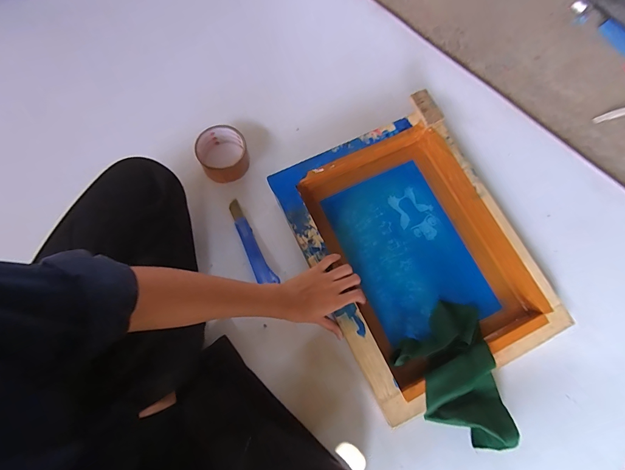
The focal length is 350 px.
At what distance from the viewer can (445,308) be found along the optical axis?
557mm

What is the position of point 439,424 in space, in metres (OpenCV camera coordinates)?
(0.187, 0.277, 0.517)

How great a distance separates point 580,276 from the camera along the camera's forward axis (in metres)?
0.586

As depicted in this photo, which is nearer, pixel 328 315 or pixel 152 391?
pixel 152 391

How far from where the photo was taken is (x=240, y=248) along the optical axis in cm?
58.6

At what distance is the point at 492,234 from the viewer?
22.66 inches

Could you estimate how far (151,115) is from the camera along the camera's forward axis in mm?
1028

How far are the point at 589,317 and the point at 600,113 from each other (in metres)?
0.448

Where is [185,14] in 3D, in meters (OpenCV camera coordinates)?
(-0.301, -0.521, 0.835)

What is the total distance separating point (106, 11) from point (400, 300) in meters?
0.892

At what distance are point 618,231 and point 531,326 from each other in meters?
0.240

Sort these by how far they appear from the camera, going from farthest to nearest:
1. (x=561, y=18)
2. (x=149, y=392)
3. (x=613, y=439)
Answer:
1. (x=561, y=18)
2. (x=613, y=439)
3. (x=149, y=392)

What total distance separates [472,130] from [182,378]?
2.078 feet

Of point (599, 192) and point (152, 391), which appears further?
point (599, 192)

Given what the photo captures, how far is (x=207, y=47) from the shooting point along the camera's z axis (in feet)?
2.976

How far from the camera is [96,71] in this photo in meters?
0.893

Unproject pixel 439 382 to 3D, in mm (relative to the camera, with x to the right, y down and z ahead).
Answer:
(183, 210, 506)

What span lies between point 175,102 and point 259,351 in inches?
31.39

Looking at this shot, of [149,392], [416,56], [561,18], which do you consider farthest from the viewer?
[561,18]

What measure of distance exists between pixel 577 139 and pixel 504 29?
0.290 m

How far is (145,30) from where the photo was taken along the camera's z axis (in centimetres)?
85.1

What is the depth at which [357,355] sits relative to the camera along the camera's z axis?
0.505 meters

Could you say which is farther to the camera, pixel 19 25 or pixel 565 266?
pixel 19 25
